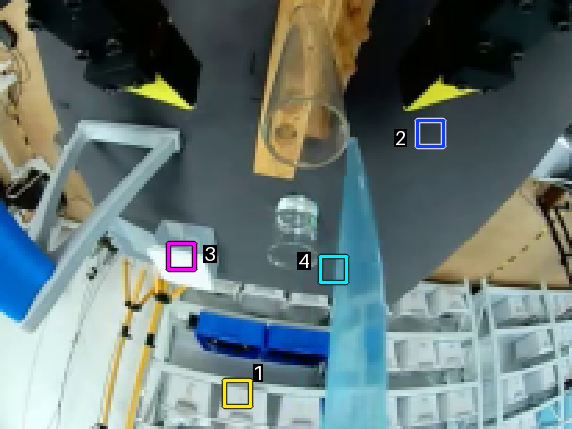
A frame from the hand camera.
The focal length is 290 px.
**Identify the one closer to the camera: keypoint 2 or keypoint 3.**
keypoint 2

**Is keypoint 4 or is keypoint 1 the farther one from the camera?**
keypoint 1

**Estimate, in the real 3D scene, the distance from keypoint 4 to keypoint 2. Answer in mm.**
342

